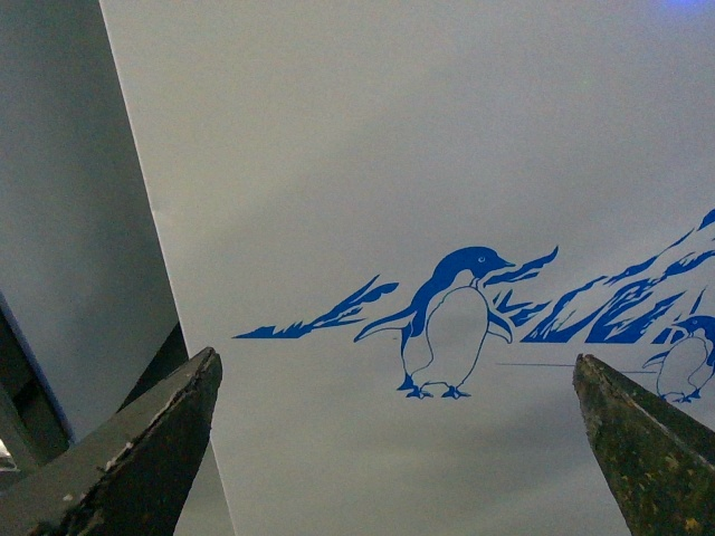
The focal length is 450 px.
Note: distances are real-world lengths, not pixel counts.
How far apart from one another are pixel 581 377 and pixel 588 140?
17.7 centimetres

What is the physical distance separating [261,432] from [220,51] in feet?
0.90

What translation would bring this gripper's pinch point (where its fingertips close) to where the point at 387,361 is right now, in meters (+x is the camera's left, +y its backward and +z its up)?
(-0.012, -0.211, -0.039)

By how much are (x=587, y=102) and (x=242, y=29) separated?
0.570 feet

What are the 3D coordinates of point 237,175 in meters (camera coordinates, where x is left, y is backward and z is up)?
(0.067, -0.248, 0.055)

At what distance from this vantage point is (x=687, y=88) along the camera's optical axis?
0.22 meters

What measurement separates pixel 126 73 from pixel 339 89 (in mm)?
109

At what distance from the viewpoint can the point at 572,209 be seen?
0.821 feet

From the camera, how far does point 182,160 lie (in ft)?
0.81

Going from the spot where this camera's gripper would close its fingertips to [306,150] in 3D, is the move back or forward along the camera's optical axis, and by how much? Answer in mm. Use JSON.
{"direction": "forward", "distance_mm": 137}

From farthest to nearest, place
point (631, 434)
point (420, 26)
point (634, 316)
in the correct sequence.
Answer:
point (634, 316)
point (420, 26)
point (631, 434)

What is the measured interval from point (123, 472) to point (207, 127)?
206mm

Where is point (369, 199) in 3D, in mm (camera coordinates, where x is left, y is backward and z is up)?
(-7, -251, 42)

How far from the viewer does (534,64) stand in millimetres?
215

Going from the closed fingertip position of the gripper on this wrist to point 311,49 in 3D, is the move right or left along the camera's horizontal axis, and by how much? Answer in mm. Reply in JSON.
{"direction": "left", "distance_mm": 31}

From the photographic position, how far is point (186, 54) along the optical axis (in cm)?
21.9

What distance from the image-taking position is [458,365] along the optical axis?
12.31 inches

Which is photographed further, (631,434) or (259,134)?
(259,134)

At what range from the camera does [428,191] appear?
0.25 m

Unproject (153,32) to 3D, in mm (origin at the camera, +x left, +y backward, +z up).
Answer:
(99, -216, 118)

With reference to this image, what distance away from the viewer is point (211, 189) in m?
0.25

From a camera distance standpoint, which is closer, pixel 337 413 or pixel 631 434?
pixel 631 434

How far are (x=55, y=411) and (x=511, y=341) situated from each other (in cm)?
52.0

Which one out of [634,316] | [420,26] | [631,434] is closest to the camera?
[631,434]

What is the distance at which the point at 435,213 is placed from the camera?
0.25 meters

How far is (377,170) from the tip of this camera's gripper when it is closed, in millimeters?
161
